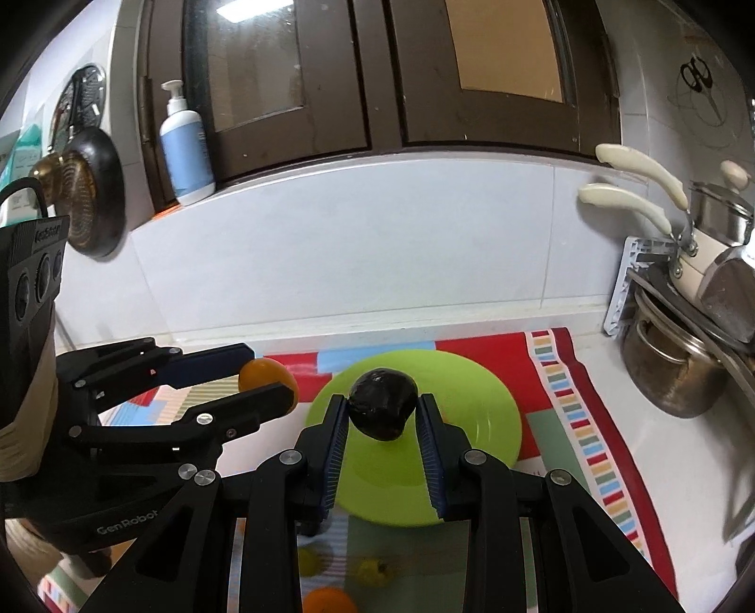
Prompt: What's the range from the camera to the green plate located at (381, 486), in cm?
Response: Its depth is about 23.0 centimetres.

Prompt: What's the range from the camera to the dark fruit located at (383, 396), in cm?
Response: Its depth is about 11.0 centimetres.

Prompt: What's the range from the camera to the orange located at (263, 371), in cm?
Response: Its depth is about 15.1 centimetres.

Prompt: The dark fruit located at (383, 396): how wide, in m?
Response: Somewhere near 0.026 metres.

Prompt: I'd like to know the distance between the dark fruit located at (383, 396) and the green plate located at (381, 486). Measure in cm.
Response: roughly 16.7 centimetres

